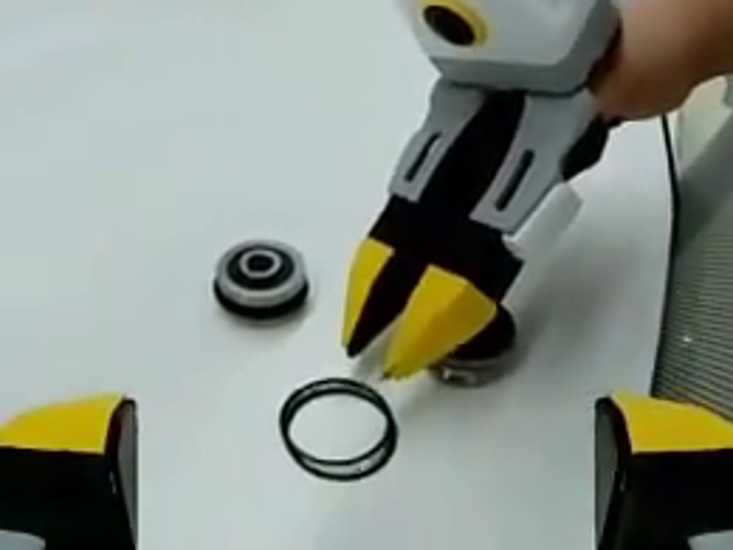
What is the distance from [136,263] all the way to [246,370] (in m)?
0.09

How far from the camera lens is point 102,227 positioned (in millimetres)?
318

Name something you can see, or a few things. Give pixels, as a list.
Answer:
- ring [342, 427]

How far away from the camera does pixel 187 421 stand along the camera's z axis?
23.3cm

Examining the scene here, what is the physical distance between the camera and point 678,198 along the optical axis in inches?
14.27

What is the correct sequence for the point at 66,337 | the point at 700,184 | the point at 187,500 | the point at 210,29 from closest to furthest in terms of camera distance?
the point at 187,500 → the point at 66,337 → the point at 700,184 → the point at 210,29

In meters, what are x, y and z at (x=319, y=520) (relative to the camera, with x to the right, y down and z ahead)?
(-0.017, 0.091, 0.206)

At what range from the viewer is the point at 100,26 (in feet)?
1.84

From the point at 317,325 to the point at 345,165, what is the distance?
0.14 m

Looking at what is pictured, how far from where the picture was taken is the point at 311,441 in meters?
0.23

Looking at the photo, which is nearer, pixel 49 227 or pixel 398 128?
pixel 49 227

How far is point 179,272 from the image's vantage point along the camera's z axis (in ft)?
0.97

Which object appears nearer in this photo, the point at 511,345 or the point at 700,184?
the point at 511,345

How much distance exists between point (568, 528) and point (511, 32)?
186 millimetres

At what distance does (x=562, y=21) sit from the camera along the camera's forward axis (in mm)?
190

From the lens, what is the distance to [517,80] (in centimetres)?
22.2

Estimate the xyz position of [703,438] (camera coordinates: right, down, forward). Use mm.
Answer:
(57, 32, 90)

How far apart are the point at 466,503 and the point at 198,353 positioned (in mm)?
130
